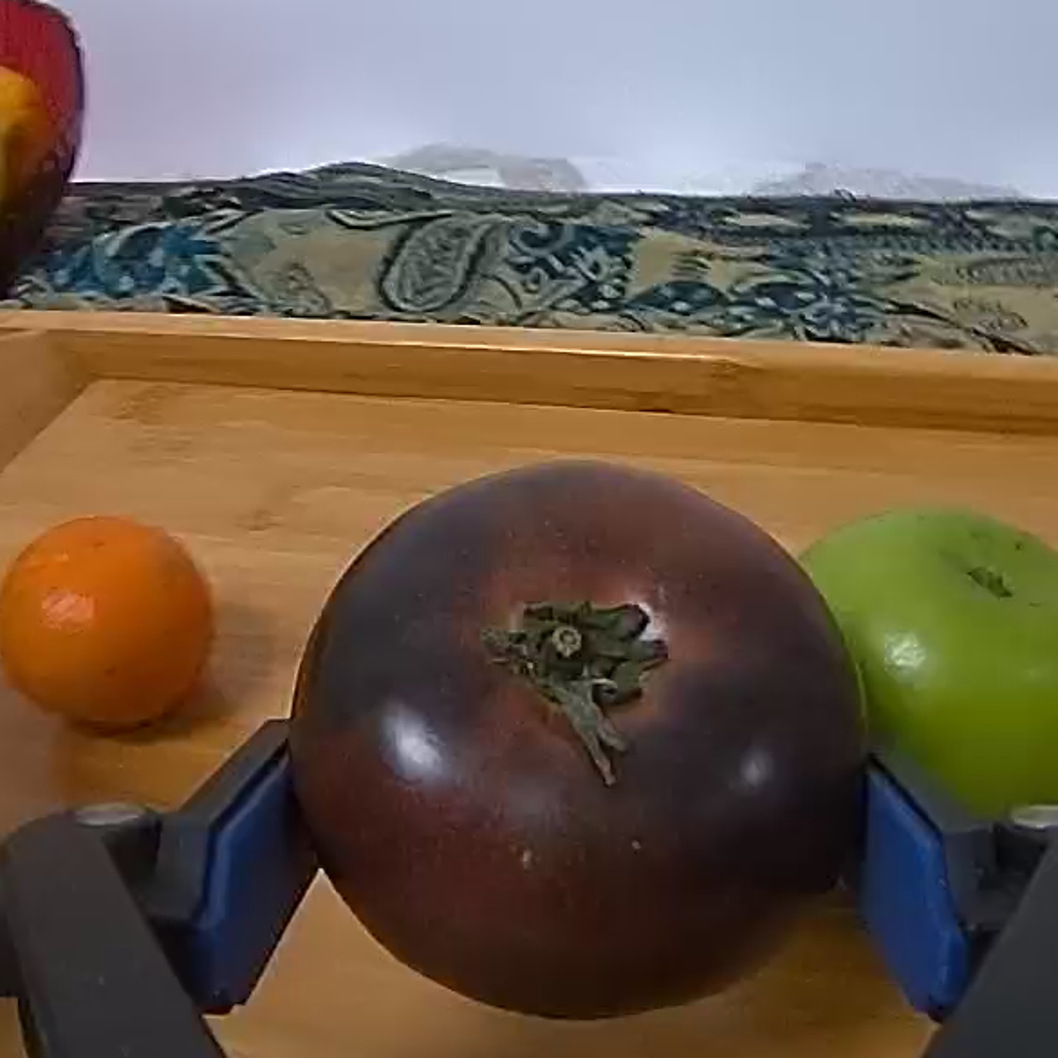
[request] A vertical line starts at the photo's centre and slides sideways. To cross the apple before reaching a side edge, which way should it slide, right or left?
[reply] right
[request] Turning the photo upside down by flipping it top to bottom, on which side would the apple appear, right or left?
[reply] right
